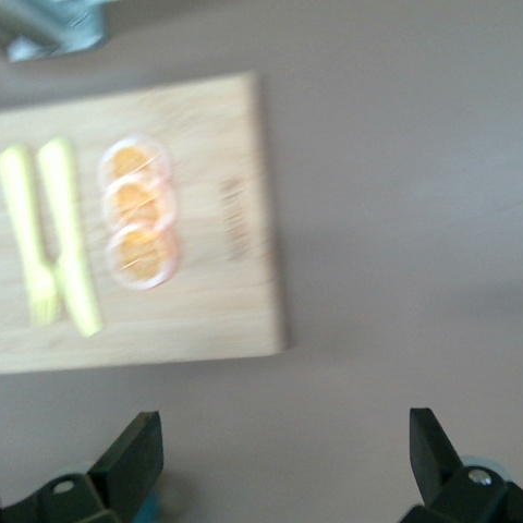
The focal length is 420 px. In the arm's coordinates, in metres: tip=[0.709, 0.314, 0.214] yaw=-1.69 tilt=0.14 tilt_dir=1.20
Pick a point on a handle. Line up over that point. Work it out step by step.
Handle: pixel (14, 166)
Going straight down, the gripper lands at: (332, 311)
Gap right in the image ≈ -0.273 m
Gap up in the image ≈ 0.129 m
Image right, in the arm's axes = (cos(yaw), sin(yaw)) = (cos(-1.69), sin(-1.69)) = (-0.119, -0.993)
Image up, in the arm's axes = (-sin(yaw), cos(yaw)) = (0.993, -0.119)
Move = gap right × image right + gap up × image up = -0.273 × (-0.119, -0.993) + 0.129 × (0.993, -0.119) = (0.161, 0.256) m
Goal = tip + move = (0.709, 0.314) + (0.161, 0.256) = (0.870, 0.570) m
Length of the move = √(0.161² + 0.256²) = 0.302 m
Lined up before the move (within 0.02 m)? 0.302 ≥ 0.02, so no
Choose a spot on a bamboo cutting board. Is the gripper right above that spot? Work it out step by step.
Bamboo cutting board: pixel (216, 311)
Going straight down, the gripper lands at: (332, 311)
Gap right in the image ≈ -0.101 m
Gap up in the image ≈ 0.002 m
Image right, in the arm's axes = (cos(yaw), sin(yaw)) = (cos(-1.69), sin(-1.69)) = (-0.119, -0.993)
Image up, in the arm's axes = (-sin(yaw), cos(yaw)) = (0.993, -0.119)
Move = gap right × image right + gap up × image up = -0.101 × (-0.119, -0.993) + 0.002 × (0.993, -0.119) = (0.014, 0.100) m
Goal = tip + move = (0.709, 0.314) + (0.014, 0.100) = (0.723, 0.414) m
Length of the move = √(0.014² + 0.100²) = 0.101 m
Lined up (within 0.02 m)? 0.101 ≥ 0.02, so no
